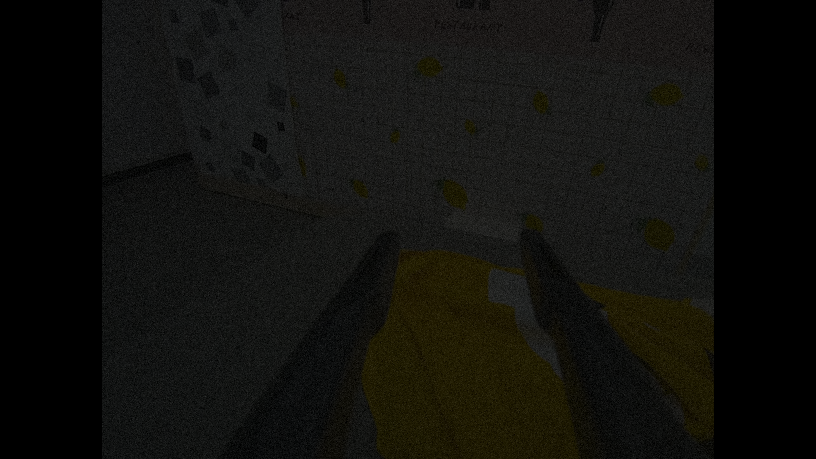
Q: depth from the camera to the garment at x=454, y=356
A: Approx. 25.1 centimeters
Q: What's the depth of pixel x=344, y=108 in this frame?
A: Approx. 96.5 centimeters
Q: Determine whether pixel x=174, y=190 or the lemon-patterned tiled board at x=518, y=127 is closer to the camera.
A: The lemon-patterned tiled board at x=518, y=127
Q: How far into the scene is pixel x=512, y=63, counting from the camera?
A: Approx. 73.0 centimeters
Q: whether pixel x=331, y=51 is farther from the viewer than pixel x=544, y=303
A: Yes
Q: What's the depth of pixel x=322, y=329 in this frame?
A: Approx. 7.5 centimeters
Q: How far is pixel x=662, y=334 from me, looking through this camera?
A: Approx. 22.4 centimeters
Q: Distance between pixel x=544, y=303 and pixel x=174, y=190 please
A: Approx. 169.3 centimeters
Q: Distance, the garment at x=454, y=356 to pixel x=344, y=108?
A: Approx. 88.7 centimeters
